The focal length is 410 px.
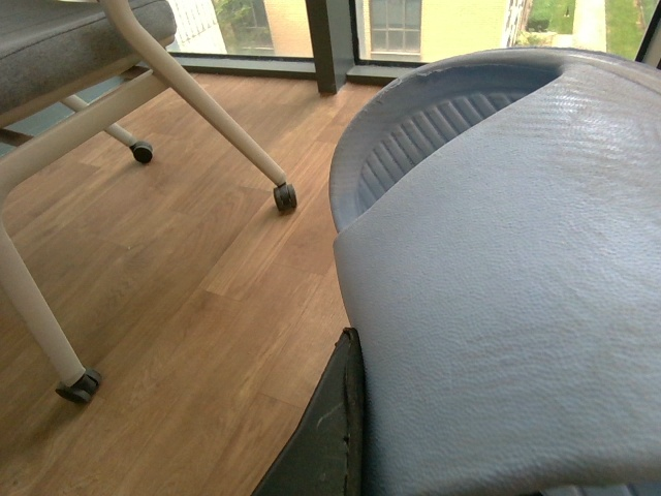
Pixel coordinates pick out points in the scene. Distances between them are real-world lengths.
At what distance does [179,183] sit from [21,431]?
62.6 centimetres

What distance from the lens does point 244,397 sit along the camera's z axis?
0.63 metres

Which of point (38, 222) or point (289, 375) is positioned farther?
point (38, 222)

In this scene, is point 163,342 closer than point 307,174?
Yes

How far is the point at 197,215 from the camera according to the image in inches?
37.63

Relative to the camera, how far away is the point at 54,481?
0.58m

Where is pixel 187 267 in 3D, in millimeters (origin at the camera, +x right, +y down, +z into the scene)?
(-290, 28, 839)

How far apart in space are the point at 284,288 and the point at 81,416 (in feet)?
1.25

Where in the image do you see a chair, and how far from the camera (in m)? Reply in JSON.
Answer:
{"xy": [62, 42], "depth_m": 0.549}

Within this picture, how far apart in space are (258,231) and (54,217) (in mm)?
565

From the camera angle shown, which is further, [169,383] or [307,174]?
[307,174]

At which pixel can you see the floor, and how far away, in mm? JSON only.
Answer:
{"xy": [187, 269], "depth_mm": 834}

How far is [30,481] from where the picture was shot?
23.06 inches

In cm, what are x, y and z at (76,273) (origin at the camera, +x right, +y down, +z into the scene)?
(-54.0, 4.3, 87.2)

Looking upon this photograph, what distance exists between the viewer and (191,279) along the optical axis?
814 millimetres

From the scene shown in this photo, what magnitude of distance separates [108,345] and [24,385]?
6.07 inches

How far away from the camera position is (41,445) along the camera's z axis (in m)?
0.62

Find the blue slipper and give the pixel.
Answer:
(496, 290)

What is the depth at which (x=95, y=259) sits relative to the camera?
2.933 feet

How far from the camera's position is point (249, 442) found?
579 mm
